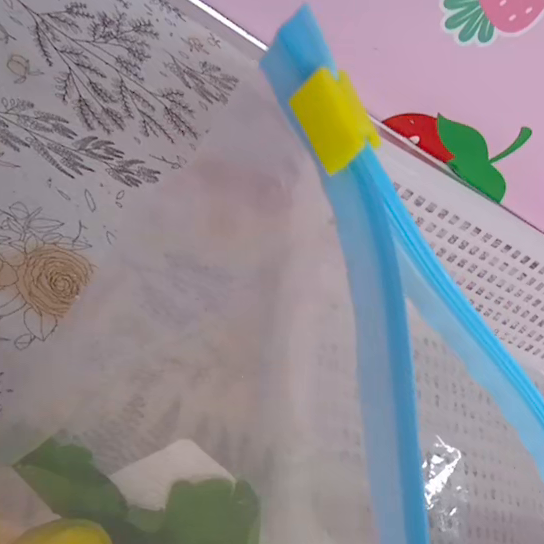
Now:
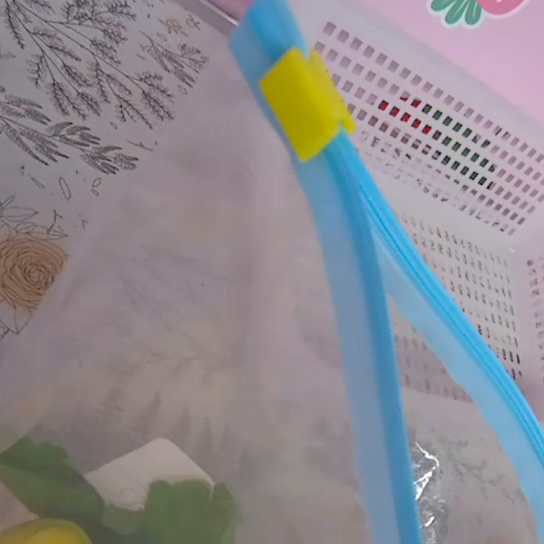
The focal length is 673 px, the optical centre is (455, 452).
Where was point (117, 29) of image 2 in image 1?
[141, 47]
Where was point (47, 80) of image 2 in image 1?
[74, 96]
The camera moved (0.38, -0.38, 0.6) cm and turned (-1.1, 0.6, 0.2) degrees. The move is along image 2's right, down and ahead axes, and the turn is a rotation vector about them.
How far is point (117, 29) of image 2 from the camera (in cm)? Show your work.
In image 1: (141, 47)
Lens distortion: small, but non-square pixels can throw off triangulation
Depth ≈ 44.6 cm
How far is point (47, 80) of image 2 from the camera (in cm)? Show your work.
In image 1: (74, 96)
Lens distortion: small, but non-square pixels can throw off triangulation
Depth ≈ 40.4 cm
